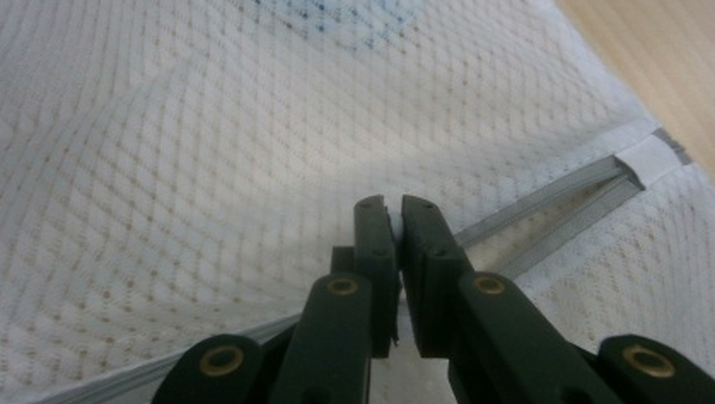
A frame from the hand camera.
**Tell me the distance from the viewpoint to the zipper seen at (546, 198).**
Approximately 5 inches.

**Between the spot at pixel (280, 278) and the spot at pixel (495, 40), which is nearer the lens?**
The nearer one is the spot at pixel (280, 278).

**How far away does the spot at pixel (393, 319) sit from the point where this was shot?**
I'd estimate 3 inches.

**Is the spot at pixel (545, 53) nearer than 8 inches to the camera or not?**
yes

